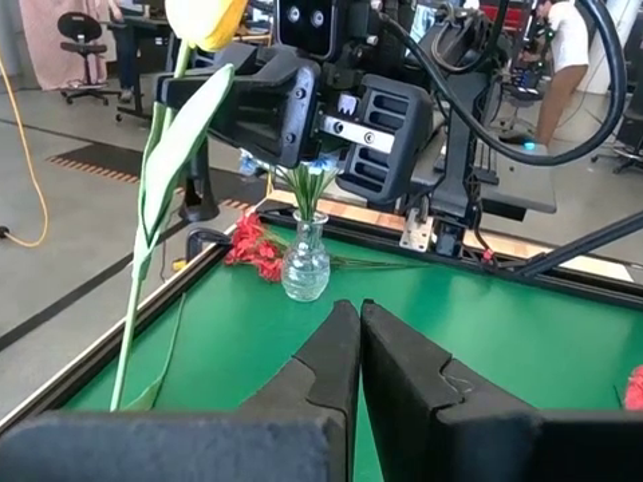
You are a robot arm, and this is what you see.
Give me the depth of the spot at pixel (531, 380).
Relative to the camera, the spot at pixel (531, 380) sits at a depth of 0.563 metres.
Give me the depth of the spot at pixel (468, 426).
Relative to the camera, the spot at pixel (468, 426) sits at a depth of 0.048 metres.
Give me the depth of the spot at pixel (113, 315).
Relative to the camera, the spot at pixel (113, 315) sits at a depth of 1.895 metres.
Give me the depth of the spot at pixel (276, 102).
Relative to the camera, the spot at pixel (276, 102) sits at a depth of 0.237 metres.
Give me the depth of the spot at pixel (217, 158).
Relative to the camera, the spot at pixel (217, 158) sits at a depth of 3.705 metres.
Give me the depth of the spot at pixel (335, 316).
Relative to the camera, the spot at pixel (335, 316) sits at a depth of 0.096 metres.
